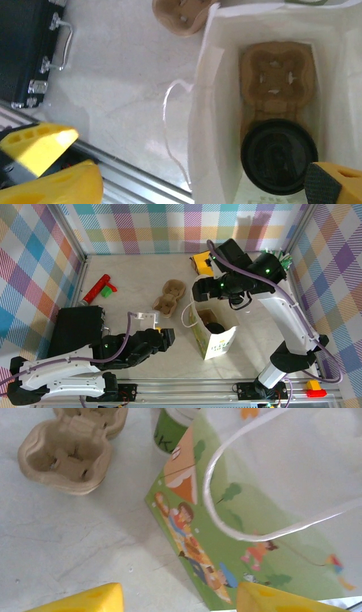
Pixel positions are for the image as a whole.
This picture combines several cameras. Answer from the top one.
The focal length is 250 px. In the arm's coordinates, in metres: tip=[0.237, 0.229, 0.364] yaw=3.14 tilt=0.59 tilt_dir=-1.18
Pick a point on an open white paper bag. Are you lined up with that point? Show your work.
Open white paper bag: pixel (209, 120)
Spot straight below the gripper: (253, 120)
Error right in the image ≈ -0.026 m
Error up in the image ≈ 0.012 m
Image right, in the arm's axes = (cos(yaw), sin(yaw)) = (cos(3.14), sin(3.14)) = (-1.000, 0.002)
Image up, in the arm's axes = (-sin(yaw), cos(yaw)) = (-0.002, -1.000)
Move = error right · image right + error up · image up = -0.026 · (-1.000, 0.002) + 0.012 · (-0.002, -1.000) = (0.026, -0.012) m
Goal = tip + move = (0.237, 0.229) + (0.026, -0.012) = (0.263, 0.217) m
Distance to move = √(0.026² + (-0.012)²) = 0.029 m
Lined up (within 0.02 m)? 0.029 ≥ 0.02, so no
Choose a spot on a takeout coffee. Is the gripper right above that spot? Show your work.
Takeout coffee: pixel (278, 155)
Spot straight below the gripper: (253, 120)
Error right in the image ≈ 0.034 m
Error up in the image ≈ -0.034 m
Image right, in the arm's axes = (cos(yaw), sin(yaw)) = (cos(3.14), sin(3.14)) = (-1.000, 0.002)
Image up, in the arm's axes = (-sin(yaw), cos(yaw)) = (-0.002, -1.000)
Move = error right · image right + error up · image up = 0.034 · (-1.000, 0.002) + (-0.034) · (-0.002, -1.000) = (-0.034, 0.034) m
Goal = tip + move = (0.237, 0.229) + (-0.034, 0.034) = (0.203, 0.263) m
Distance to move = √((-0.034)² + 0.034²) = 0.048 m
Lined up (within 0.02 m)? 0.048 ≥ 0.02, so no
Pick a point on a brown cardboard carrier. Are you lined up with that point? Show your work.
Brown cardboard carrier: pixel (277, 76)
Spot straight below the gripper: (253, 120)
Error right in the image ≈ 0.041 m
Error up in the image ≈ 0.070 m
Image right, in the arm's axes = (cos(yaw), sin(yaw)) = (cos(3.14), sin(3.14)) = (-1.000, 0.002)
Image up, in the arm's axes = (-sin(yaw), cos(yaw)) = (-0.002, -1.000)
Move = error right · image right + error up · image up = 0.041 · (-1.000, 0.002) + 0.070 · (-0.002, -1.000) = (-0.041, -0.070) m
Goal = tip + move = (0.237, 0.229) + (-0.041, -0.070) = (0.196, 0.159) m
Distance to move = √((-0.041)² + (-0.070)²) = 0.081 m
Lined up (within 0.02 m)? 0.081 ≥ 0.02, so no
